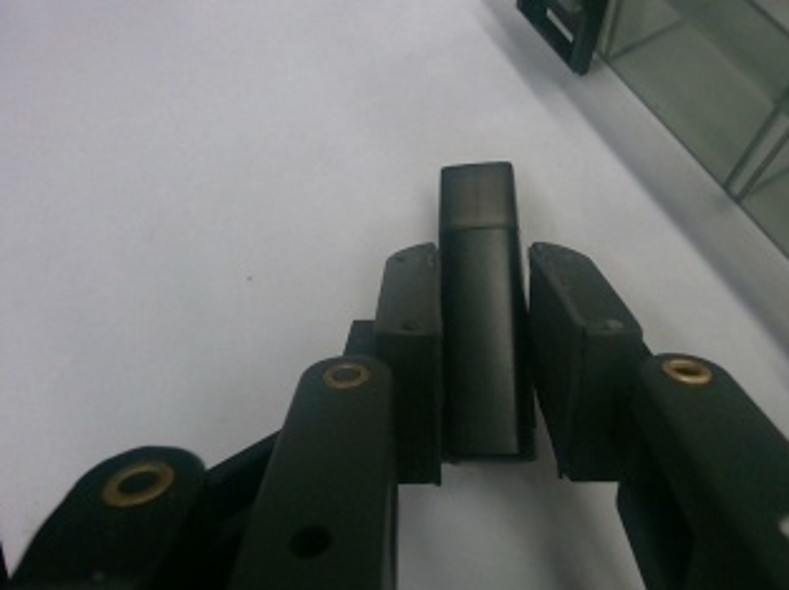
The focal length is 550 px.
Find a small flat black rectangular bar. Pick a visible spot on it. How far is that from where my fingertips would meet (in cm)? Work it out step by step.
Where the fingertips would meet: pixel (488, 334), depth ~ 11.2 cm
Small flat black rectangular bar: pixel (485, 308), depth ~ 9.7 cm
Forward = object depth - fingertip depth = 9.7 - 11.2 = -1.5 cm
Right of the fingertips ~ -0.2 cm
Down from the fingertips ~ -0.5 cm
Total distance = sqrt(forward**2 + right**2 + down**2) = sqrt((-1.5)**2 + (-0.2)**2 + (-0.5)**2) = 1.6 cm
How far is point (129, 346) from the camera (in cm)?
12.7
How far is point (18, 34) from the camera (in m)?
0.165
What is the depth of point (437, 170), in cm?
13.4
